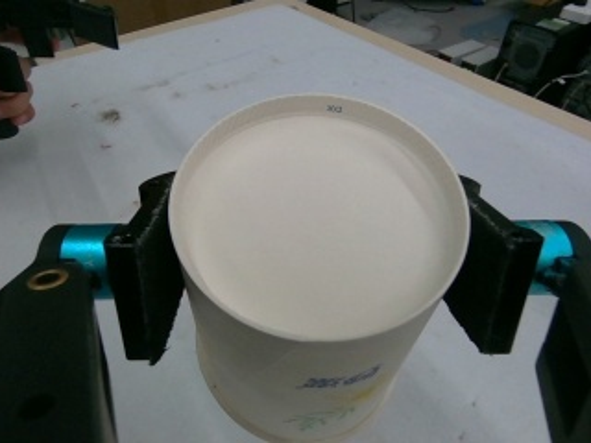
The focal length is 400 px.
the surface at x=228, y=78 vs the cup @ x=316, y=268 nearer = The cup @ x=316, y=268
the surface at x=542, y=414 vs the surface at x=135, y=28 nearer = The surface at x=542, y=414
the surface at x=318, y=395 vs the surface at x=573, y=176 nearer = The surface at x=318, y=395
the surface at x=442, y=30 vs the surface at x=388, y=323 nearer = The surface at x=388, y=323
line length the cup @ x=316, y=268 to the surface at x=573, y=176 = 34.0 cm
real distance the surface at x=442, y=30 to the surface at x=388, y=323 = 249.2 cm
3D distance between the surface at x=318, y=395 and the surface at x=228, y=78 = 43.0 cm
